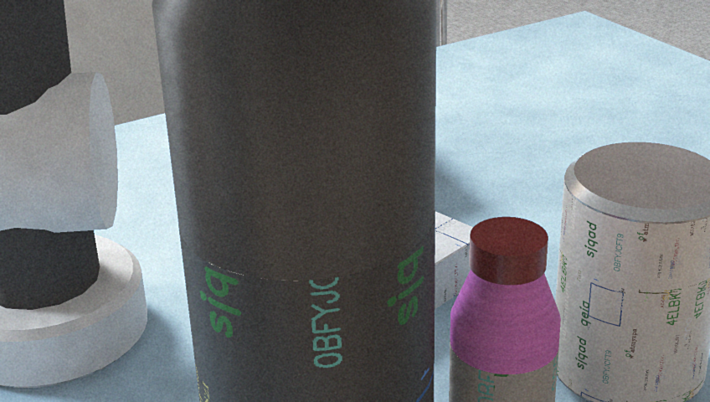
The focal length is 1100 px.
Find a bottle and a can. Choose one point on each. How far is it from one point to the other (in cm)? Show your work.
Bottle: at (505, 317), depth ~ 42.0 cm
Can: at (635, 274), depth ~ 47.7 cm
Difference across the image ~ 6.5 cm
Depth difference = 47.7 - 42.0 = 5.7 cm
Distance = sqrt(difference across the image**2 + depth difference**2) = sqrt(6.5**2 + 5.7**2) = 8.6 cm
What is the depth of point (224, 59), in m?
0.309
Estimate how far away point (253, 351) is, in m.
0.357
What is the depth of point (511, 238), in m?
0.421
